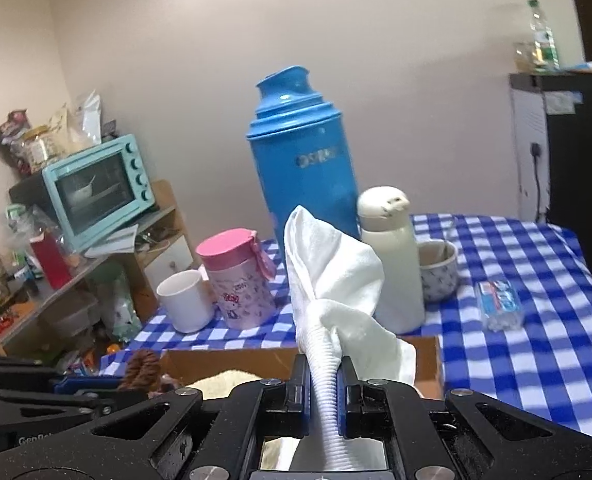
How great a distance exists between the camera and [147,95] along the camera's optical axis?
127.7cm

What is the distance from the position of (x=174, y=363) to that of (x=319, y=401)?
412mm

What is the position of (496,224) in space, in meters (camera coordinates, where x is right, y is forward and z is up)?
(0.402, 0.700, 0.038)

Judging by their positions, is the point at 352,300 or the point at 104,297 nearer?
the point at 352,300

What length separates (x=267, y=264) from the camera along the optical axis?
23.22 inches

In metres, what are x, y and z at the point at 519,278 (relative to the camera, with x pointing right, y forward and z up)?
(0.336, 0.511, -0.053)

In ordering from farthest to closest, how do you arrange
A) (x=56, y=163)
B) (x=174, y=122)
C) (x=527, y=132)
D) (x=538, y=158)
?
(x=174, y=122)
(x=56, y=163)
(x=527, y=132)
(x=538, y=158)

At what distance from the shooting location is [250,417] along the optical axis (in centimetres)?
7.5

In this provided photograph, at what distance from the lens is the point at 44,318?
106.0 cm

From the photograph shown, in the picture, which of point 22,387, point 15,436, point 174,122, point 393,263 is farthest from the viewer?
point 174,122

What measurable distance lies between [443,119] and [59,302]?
1353 millimetres

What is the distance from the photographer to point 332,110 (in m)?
0.453

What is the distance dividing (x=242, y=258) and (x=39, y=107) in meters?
1.303

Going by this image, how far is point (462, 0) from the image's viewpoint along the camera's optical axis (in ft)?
2.874

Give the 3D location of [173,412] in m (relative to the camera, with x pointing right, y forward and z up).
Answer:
(-0.028, 0.076, -0.038)

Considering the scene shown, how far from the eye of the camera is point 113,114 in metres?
1.341

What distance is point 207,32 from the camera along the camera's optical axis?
3.699 ft

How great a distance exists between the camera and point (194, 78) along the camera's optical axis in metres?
1.205

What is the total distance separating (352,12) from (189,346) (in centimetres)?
99.5

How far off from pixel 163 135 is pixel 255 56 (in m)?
0.451

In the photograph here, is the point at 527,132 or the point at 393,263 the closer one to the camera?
the point at 393,263

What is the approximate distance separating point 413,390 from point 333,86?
114.3cm

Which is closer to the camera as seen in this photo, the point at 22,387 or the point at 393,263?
the point at 22,387
